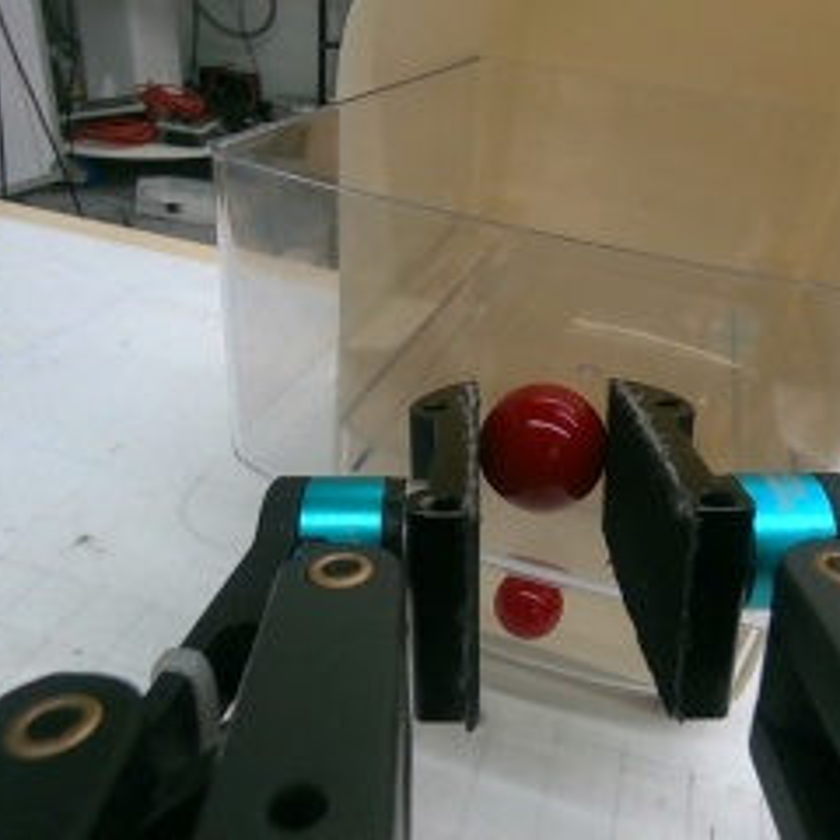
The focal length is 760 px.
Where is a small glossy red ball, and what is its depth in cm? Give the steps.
Location: (544, 428)
Edge pixels: (542, 386), (542, 509)
Apparent size = 509 - 386 = 123 px
Physical size ≈ 1.7 cm
Depth = focal length × physical size / apparent size = 760 × 1.7 / 123 = 10.5 cm
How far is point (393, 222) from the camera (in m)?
0.11
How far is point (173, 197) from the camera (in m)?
2.32
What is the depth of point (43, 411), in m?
0.33
